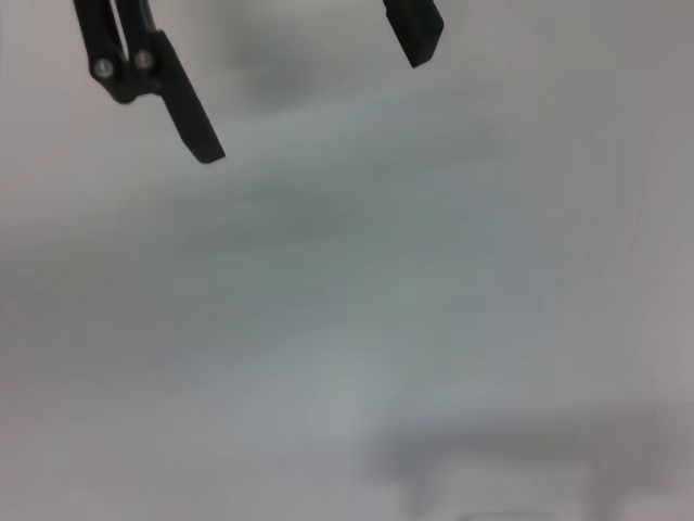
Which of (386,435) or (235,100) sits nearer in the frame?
(386,435)

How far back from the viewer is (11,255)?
0.27 meters

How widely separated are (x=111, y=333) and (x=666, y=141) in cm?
22.1

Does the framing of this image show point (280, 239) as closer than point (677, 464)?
No

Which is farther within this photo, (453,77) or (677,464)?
(453,77)

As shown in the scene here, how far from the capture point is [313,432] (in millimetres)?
231

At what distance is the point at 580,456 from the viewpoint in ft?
0.72

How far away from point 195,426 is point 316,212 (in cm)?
9.1

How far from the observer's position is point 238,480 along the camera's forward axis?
229mm

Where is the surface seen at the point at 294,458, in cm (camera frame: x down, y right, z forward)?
(6.8, -2.1, 22.9)

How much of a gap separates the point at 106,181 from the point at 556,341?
7.33 inches

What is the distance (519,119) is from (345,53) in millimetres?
77

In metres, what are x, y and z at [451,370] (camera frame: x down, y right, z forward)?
(0.038, 0.034, 0.232)

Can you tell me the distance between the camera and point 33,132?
28.0cm

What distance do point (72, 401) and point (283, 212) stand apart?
105 mm

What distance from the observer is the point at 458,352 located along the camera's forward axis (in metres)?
0.23

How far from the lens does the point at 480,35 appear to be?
0.27 meters

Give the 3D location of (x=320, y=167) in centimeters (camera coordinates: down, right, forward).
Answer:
(-3.7, -1.4, 26.1)

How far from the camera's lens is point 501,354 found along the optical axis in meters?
0.23

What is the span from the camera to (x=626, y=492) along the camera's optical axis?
0.21 meters

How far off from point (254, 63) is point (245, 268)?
0.295ft
